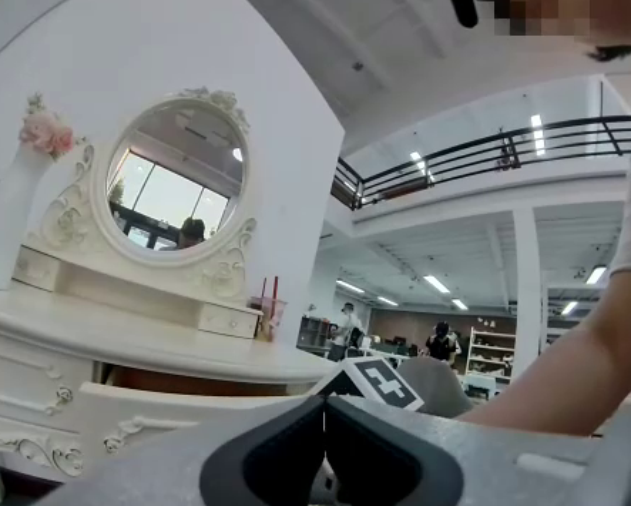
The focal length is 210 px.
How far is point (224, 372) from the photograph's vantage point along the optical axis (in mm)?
281

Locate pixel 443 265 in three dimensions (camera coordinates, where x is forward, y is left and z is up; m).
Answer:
(3.850, -2.507, -0.186)

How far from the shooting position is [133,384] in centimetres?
21.6

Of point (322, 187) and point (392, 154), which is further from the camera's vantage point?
point (392, 154)

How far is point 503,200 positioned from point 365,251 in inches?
95.69

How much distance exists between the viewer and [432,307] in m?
4.911

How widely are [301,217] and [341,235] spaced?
2.672 metres

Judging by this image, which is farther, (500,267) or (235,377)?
(500,267)

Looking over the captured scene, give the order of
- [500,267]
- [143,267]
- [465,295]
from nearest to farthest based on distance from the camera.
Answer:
[143,267]
[500,267]
[465,295]

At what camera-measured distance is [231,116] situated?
0.770m

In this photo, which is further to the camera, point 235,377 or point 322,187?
point 322,187

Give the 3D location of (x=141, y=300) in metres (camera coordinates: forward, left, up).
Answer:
(0.479, 0.464, -0.107)

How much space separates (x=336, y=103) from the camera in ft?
14.689

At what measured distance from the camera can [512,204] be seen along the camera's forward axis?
6.012 ft

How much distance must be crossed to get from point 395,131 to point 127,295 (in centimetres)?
429.0

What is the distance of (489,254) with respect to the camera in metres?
3.080

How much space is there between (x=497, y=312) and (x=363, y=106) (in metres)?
5.811

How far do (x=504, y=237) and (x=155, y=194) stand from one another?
380.3 cm

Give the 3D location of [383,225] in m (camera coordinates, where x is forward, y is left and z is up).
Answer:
(3.184, -1.020, 0.424)

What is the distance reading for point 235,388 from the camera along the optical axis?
0.297 m

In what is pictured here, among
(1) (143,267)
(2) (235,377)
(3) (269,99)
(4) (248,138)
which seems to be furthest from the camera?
(3) (269,99)

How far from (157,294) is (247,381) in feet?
1.230

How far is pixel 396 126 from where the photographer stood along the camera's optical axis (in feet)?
11.775
